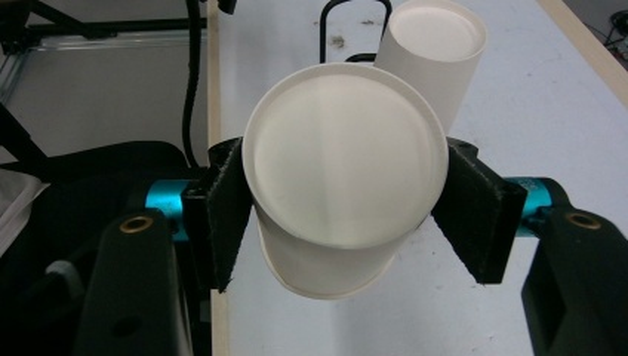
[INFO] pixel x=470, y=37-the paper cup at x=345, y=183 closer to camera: the paper cup at x=345, y=183
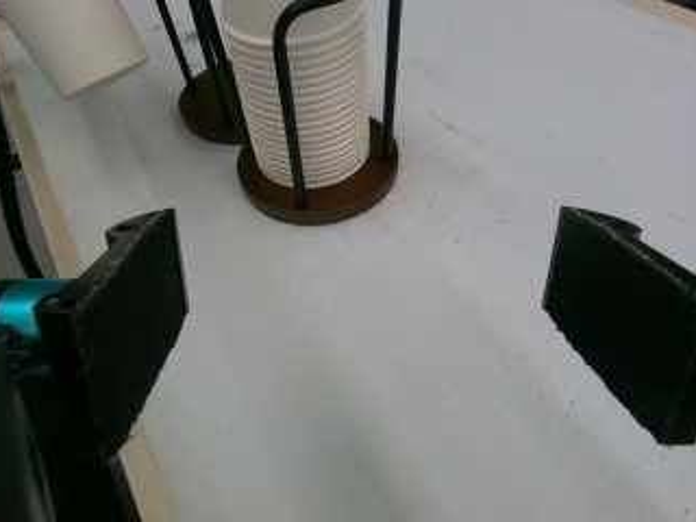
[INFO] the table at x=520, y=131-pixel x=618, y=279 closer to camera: pixel x=618, y=279
